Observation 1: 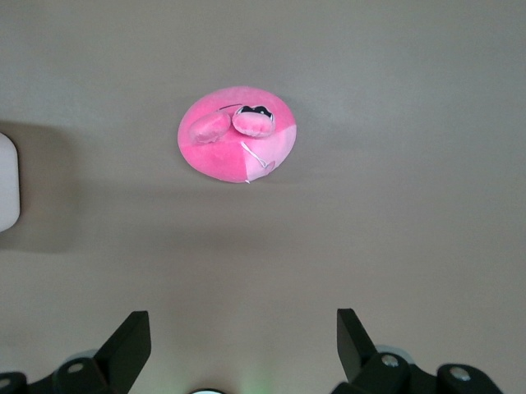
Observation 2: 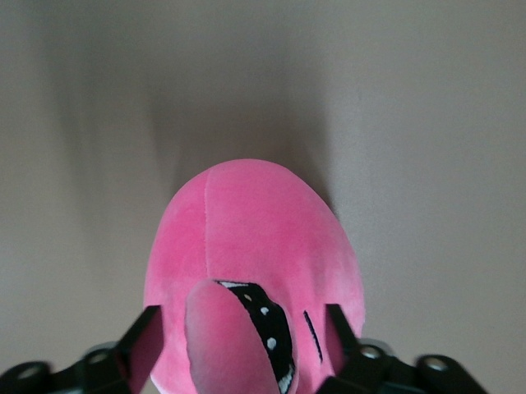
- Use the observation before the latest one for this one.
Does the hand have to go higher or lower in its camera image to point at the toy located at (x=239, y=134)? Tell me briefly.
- Needs to go up.
